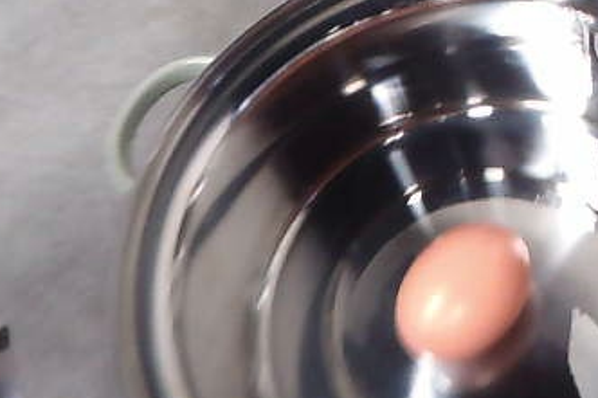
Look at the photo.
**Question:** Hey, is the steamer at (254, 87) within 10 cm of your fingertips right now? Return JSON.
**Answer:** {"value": false}

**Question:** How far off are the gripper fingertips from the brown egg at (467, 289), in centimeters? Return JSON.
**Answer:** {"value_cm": 17.5}

